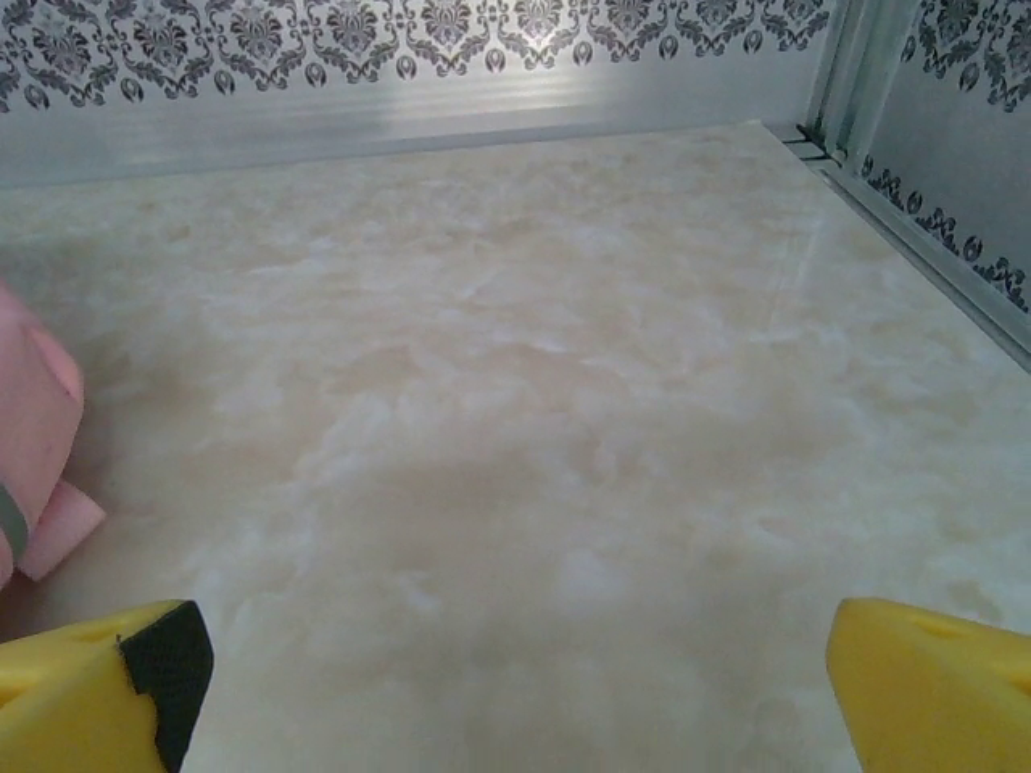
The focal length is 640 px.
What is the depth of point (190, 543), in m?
0.202
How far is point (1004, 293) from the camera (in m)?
0.347
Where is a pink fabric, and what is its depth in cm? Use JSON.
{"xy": [41, 379], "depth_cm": 19.0}
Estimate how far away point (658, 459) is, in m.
0.221
